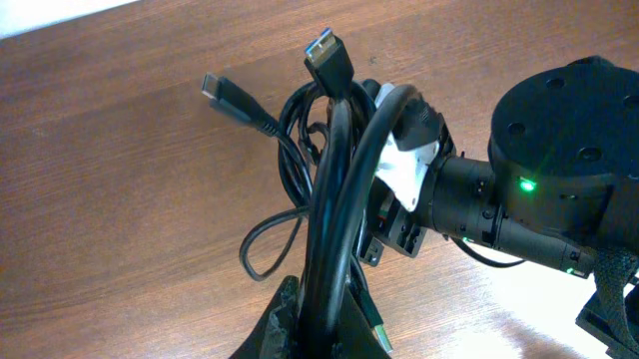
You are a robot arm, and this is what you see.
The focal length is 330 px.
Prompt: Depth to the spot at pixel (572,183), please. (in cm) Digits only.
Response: 11.7

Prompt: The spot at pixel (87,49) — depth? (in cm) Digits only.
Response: 48.7

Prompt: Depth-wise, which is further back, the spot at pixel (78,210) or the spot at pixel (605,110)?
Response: spot at pixel (78,210)

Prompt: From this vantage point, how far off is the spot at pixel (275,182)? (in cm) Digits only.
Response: 46.4

